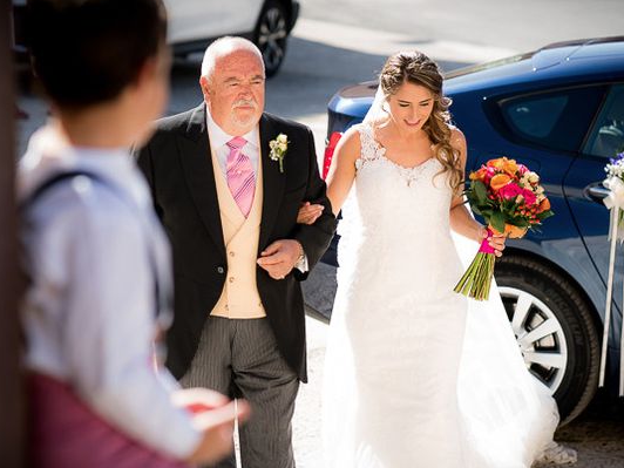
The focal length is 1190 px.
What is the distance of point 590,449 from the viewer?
5653 millimetres

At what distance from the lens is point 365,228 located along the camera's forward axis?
4.92 m

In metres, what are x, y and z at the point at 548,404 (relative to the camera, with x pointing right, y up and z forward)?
(1.11, -0.80, 5.58)

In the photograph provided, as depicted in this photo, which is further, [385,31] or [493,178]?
[385,31]

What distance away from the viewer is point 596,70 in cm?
590

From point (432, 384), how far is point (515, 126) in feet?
5.56

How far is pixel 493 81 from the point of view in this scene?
6.16m

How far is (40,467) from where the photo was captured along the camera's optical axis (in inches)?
67.0

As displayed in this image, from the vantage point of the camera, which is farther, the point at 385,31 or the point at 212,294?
the point at 385,31

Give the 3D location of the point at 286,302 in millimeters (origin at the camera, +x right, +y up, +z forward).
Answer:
(-91, -244, 4251)

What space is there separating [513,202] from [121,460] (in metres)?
3.36

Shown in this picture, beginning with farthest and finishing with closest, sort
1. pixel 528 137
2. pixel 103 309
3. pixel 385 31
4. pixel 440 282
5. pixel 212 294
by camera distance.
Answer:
pixel 385 31 > pixel 528 137 > pixel 440 282 > pixel 212 294 > pixel 103 309

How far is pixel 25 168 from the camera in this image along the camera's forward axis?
1788 mm

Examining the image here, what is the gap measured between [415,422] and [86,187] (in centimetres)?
333

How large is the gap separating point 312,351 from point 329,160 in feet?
5.66

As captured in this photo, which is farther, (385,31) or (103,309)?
(385,31)

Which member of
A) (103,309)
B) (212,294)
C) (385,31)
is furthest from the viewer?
(385,31)

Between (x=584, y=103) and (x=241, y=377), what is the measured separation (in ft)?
8.20

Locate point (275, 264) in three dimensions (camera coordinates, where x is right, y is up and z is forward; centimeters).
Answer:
(-13, -11, 413)

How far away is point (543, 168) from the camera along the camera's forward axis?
580 cm

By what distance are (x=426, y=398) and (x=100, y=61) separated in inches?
133

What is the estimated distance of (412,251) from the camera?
4.87m

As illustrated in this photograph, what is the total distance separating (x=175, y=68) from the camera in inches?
571
